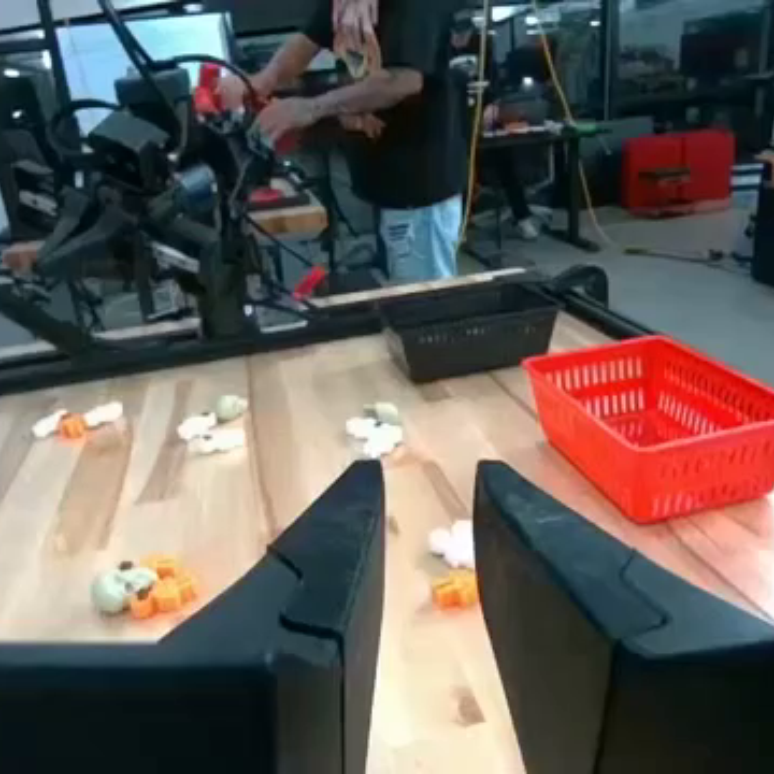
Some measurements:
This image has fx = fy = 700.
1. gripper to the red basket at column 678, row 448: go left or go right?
The red basket at column 678, row 448? right.
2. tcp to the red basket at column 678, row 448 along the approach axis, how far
About 0.234 m.
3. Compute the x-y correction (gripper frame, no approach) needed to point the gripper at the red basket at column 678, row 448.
The gripper should go 0.147 m to the right and 0.103 m down.
